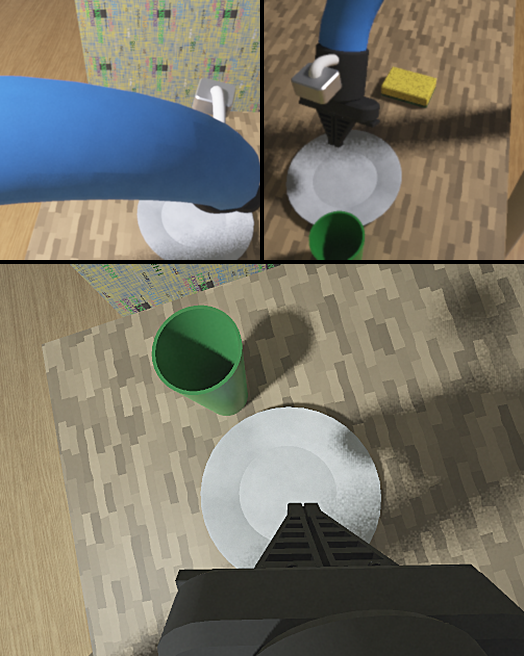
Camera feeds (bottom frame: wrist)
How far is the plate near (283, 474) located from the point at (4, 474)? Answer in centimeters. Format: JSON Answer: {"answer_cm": 177.8}
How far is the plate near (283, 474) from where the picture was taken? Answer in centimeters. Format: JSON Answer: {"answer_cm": 23.7}
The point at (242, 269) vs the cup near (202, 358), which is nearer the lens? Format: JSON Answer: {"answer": "cup near (202, 358)"}
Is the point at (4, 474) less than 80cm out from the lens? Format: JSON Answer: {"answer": false}
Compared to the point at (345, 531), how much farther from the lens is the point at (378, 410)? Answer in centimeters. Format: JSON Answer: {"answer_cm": 12.4}
